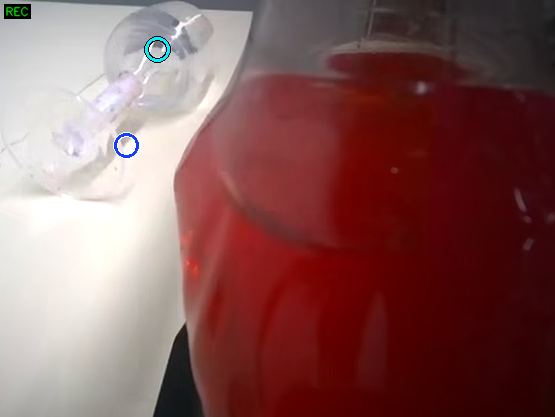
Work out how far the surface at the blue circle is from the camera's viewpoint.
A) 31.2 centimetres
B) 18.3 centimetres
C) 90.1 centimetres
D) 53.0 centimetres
A) 31.2 centimetres
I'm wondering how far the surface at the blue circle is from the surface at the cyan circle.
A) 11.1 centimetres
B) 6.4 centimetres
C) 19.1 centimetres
B) 6.4 centimetres
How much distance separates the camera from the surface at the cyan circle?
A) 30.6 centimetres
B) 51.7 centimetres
A) 30.6 centimetres
